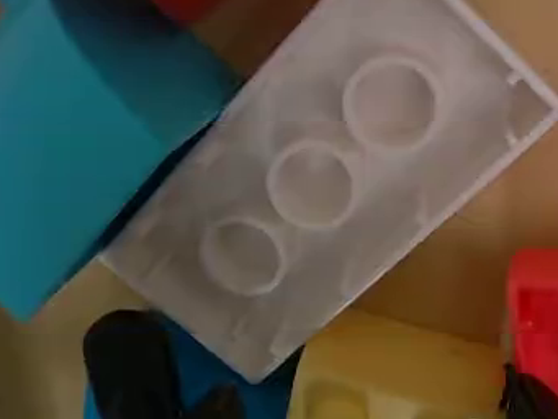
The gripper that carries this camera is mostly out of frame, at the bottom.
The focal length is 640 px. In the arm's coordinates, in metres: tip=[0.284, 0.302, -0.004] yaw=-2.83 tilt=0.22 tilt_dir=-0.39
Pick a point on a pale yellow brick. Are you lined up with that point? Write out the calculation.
Pale yellow brick: pixel (391, 382)
Where the gripper would land: (375, 414)
Error right in the image ~ 0.002 m
Error up in the image ~ 0.004 m
Image right, in the arm's axes = (cos(yaw), sin(yaw)) = (cos(-2.83), sin(-2.83)) = (-0.952, -0.307)
Image up, in the arm's axes = (-sin(yaw), cos(yaw)) = (0.307, -0.952)
Move = error right * image right + error up * image up = 0.002 * (-0.952, -0.307) + 0.004 * (0.307, -0.952) = (-0.001, -0.004) m
Target = tip + move = (0.284, 0.302) + (-0.001, -0.004) = (0.283, 0.298) m
Distance to move = sqrt((-0.001)**2 + (-0.004)**2) = 0.004 m
Lined up (within 0.02 m)? 0.004 < 0.02, so yes
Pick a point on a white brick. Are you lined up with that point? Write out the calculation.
White brick: pixel (334, 153)
Where the gripper would land: (375, 414)
Error right in the image ~ -0.005 m
Error up in the image ~ 0.039 m
Image right, in the arm's axes = (cos(yaw), sin(yaw)) = (cos(-2.83), sin(-2.83)) = (-0.952, -0.307)
Image up, in the arm's axes = (-sin(yaw), cos(yaw)) = (0.307, -0.952)
Move = error right * image right + error up * image up = -0.005 * (-0.952, -0.307) + 0.039 * (0.307, -0.952) = (0.017, -0.036) m
Target = tip + move = (0.284, 0.302) + (0.017, -0.036) = (0.301, 0.266) m
Distance to move = sqrt(0.017**2 + (-0.036)**2) = 0.040 m
Lined up (within 0.02 m)? 0.040 >= 0.02, so no
